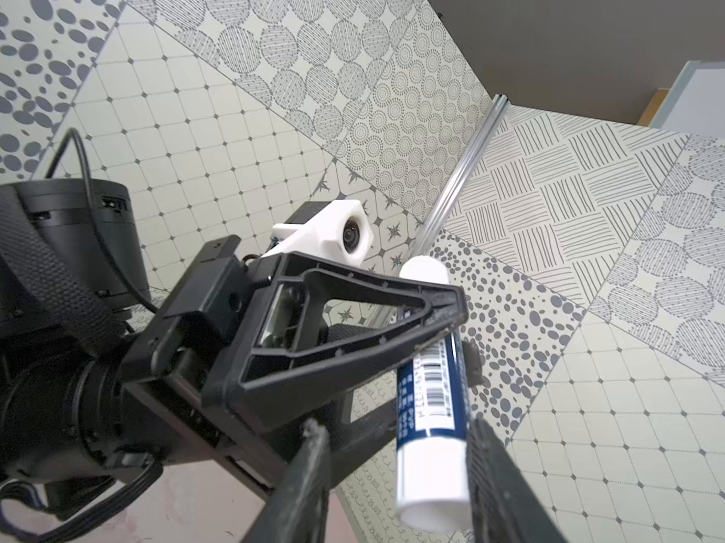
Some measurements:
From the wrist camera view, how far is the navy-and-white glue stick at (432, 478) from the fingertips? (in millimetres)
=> 12 mm.
